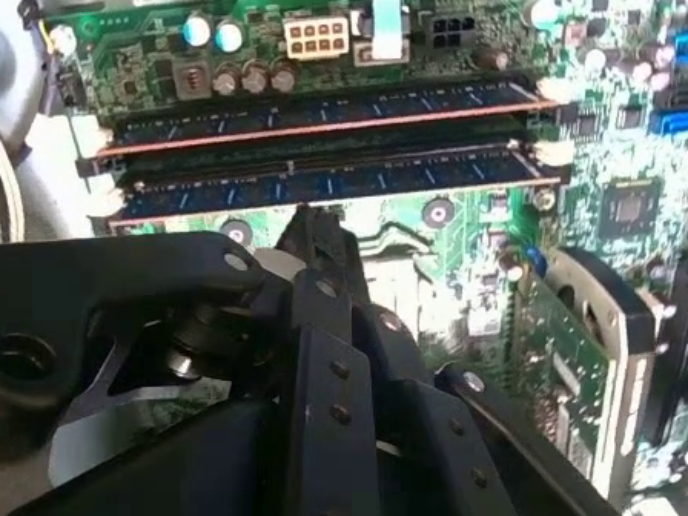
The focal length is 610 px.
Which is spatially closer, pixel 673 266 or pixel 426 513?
pixel 426 513

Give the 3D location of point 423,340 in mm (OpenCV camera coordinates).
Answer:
(32, 34, 254)

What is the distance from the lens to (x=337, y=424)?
79 millimetres

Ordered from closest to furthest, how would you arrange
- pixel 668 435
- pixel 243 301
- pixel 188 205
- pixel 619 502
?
pixel 243 301
pixel 188 205
pixel 619 502
pixel 668 435

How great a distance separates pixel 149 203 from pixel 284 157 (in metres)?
0.05

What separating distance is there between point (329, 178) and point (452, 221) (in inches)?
2.33

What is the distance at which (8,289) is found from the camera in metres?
0.07

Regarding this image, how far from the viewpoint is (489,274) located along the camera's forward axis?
0.24 m

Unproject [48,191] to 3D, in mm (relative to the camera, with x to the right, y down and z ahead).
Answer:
(-109, -25, 217)

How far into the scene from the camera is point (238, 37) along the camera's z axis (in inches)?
7.24

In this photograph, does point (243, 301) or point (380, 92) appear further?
point (380, 92)

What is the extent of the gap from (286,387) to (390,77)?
141mm

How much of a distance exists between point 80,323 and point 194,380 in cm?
3.3

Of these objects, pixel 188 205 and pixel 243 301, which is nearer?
pixel 243 301

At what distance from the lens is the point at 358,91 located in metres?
0.20

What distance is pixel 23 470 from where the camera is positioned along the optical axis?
6.4 centimetres

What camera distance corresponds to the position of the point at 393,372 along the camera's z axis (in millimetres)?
108

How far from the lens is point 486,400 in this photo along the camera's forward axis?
11.3 cm

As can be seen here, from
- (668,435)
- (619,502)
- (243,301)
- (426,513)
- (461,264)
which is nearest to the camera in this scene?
(426,513)

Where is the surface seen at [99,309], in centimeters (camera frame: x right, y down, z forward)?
(-3.4, 0.7, 8.1)

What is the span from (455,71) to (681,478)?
0.24m

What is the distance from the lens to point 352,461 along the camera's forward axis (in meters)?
0.07

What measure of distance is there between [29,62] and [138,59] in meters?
0.04
